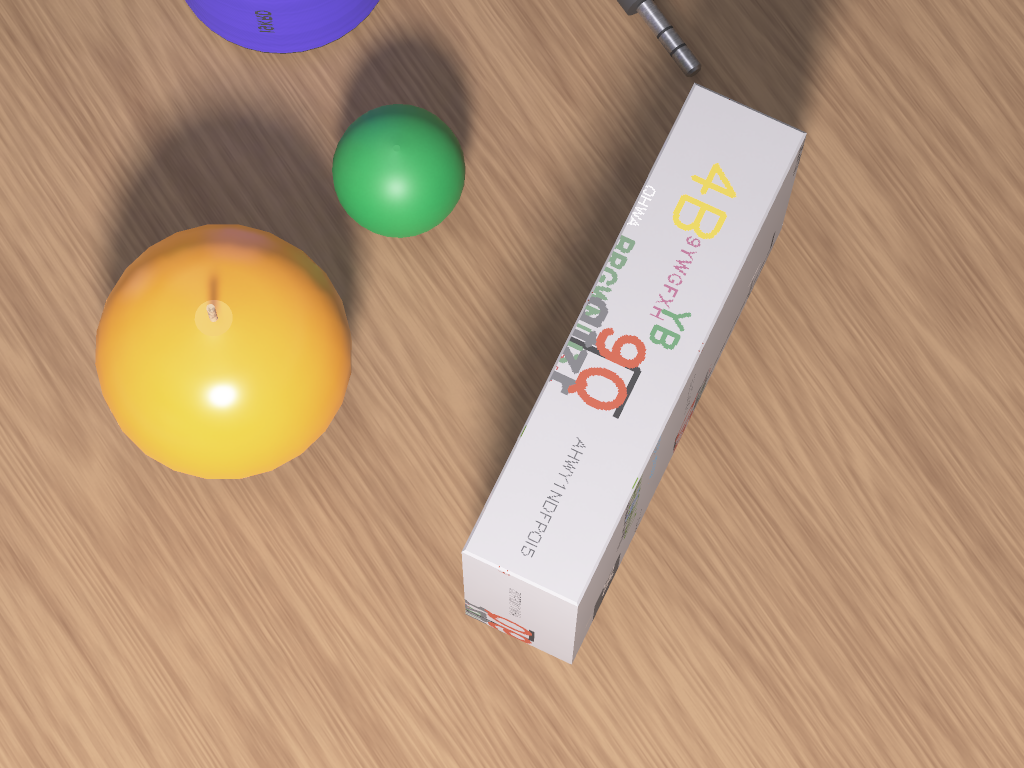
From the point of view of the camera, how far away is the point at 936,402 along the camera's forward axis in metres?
1.004

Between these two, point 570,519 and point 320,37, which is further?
point 320,37

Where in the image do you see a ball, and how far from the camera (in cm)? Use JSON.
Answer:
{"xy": [398, 170], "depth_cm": 98.1}

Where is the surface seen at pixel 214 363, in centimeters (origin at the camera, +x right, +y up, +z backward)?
(-8.9, 0.6, -93.3)

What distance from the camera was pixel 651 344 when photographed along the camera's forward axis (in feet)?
2.996

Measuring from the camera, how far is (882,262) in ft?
3.337

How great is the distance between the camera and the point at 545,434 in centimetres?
90.6

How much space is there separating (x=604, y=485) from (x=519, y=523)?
2.7 cm

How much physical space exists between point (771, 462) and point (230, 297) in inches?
7.31

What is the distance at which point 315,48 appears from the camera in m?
1.032

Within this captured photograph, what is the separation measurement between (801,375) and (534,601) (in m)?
0.143

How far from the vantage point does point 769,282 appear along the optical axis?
1.015 meters

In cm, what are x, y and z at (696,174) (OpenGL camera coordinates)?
(5.5, 6.2, -92.7)

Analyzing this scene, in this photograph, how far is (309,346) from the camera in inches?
37.15

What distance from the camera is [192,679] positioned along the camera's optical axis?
3.215 feet

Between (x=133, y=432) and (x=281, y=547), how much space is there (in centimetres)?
6.7

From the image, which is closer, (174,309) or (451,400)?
(174,309)
